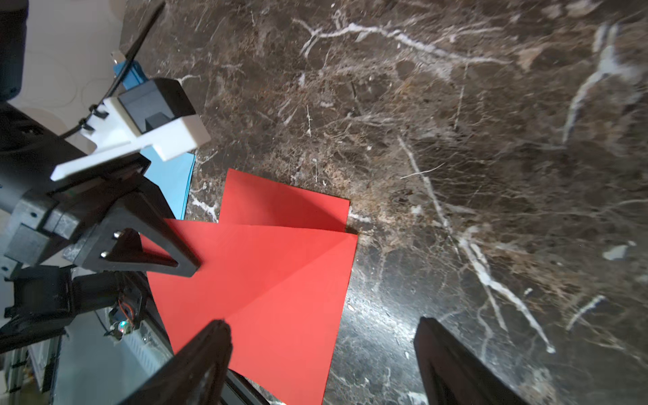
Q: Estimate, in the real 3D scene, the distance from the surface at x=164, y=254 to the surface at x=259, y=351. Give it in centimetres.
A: The distance is about 14.8 centimetres.
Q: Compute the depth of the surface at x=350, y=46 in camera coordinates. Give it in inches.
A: I'd estimate 9.1 inches.
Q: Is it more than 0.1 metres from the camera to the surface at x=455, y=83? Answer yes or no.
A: yes
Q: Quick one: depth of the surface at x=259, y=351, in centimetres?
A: It's 26.0 centimetres away.
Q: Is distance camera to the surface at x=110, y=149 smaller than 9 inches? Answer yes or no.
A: yes
